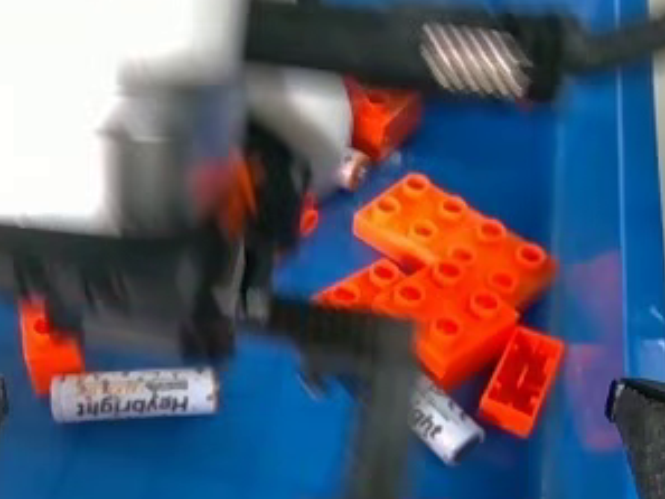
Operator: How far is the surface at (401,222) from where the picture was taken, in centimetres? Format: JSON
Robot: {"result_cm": 28.2}
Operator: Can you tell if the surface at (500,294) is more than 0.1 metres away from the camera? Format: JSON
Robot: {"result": true}
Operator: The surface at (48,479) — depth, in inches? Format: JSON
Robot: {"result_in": 8.7}
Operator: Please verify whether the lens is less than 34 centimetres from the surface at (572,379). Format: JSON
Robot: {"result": true}
